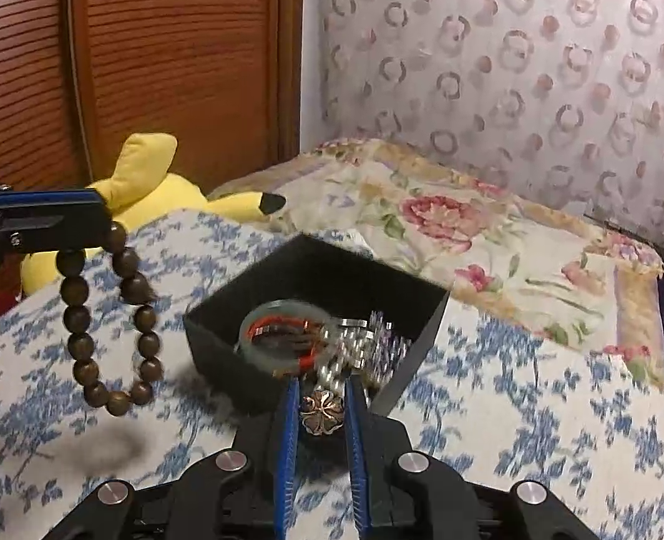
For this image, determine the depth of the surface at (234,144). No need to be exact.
119 cm
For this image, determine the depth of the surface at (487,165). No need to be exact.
191 cm
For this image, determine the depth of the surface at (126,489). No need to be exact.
6 cm
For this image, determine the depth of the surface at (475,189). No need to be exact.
126 cm
